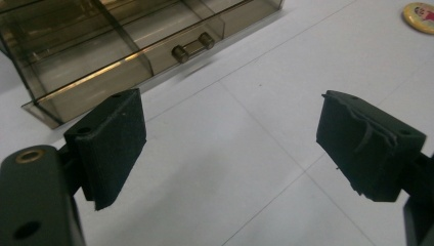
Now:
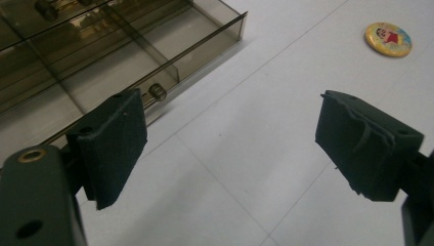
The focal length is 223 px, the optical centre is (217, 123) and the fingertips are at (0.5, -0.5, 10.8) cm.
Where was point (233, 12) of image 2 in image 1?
out of view
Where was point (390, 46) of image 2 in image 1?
[428, 23]
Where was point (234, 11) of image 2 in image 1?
out of view
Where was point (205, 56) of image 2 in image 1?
[248, 18]
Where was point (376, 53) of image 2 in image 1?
[412, 30]
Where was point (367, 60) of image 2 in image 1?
[404, 36]
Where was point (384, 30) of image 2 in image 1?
[423, 9]
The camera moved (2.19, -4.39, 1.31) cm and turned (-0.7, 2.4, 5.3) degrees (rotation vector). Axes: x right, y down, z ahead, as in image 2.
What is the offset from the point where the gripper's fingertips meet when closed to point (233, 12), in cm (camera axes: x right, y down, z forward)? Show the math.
In image 1: out of view, so can't triangulate
Depth by eye: about 21.0 cm
Right of the camera = (x - centre x) * depth / focal length = (233 - 217) * 21.0 / 223 = 1.5 cm
Down from the camera = (y - centre y) * depth / focal length = (12 - 123) * 21.0 / 223 = -10.5 cm
Offset = (right, down, depth) - fingertips = (1.5, -10.5, 21.0) - (0.5, -0.5, 10.8) = (1.0, -10.0, 10.2) cm
Between the fingers? no
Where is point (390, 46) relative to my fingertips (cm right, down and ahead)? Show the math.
In image 1: (428, 23)
Lens distortion: small
With the camera's turn undone = (428, 23) rotated by (0.7, -2.4, -5.3) degrees = (402, 5)
Parallax in y = 5 - 46 = -41 px
Pixels from centre = 5 - 123 = -118 px
Depth = (focal length * move down - pixels from centre * move ahead) / parallax = (223 * (-4.39) - (-118) * 1.31) / (-41) = (-978.97 - (-154.58)) / (-41) = -824.39 / (-41) = 20.1 cm
Right of the camera: about 15.8 cm
Down from the camera: about -7.0 cm
Offset = (right, down, depth) - fingertips = (15.8, -7.0, 20.1) - (0.5, -0.5, 10.8) = (15.3, -6.5, 9.3) cm
Between the fingers? no
